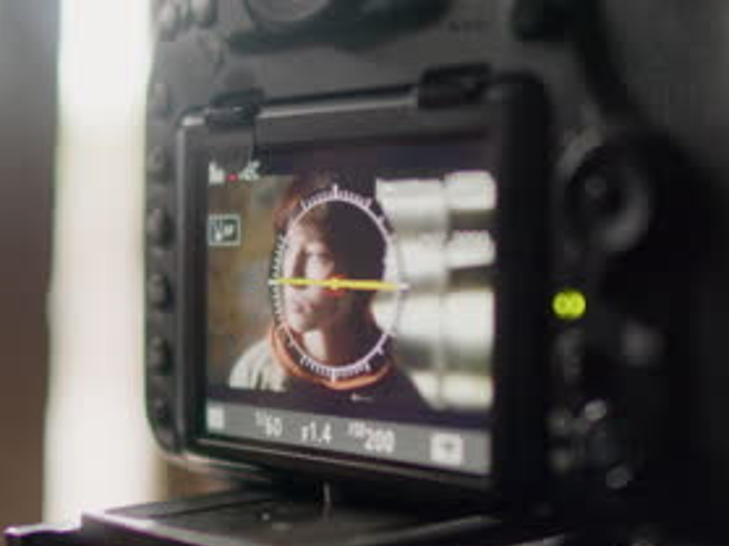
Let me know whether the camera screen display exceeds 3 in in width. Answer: nope
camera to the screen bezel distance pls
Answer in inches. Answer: roughly 11.9 in
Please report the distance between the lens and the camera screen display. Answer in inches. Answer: roughly 12.9 in
